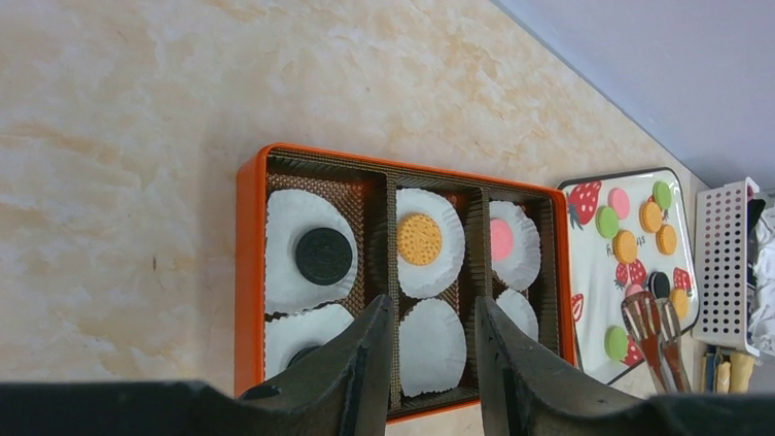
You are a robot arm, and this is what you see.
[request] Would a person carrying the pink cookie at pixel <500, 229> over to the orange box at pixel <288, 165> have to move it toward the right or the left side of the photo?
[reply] left
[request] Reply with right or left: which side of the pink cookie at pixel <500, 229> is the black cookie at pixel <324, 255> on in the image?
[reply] left
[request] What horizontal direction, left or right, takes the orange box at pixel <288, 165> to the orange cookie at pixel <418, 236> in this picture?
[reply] right
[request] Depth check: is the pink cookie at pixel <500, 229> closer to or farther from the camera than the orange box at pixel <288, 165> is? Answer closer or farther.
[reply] farther
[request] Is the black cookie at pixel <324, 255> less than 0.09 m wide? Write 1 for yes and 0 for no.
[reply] 1
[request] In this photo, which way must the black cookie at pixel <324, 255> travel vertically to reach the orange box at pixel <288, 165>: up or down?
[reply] up
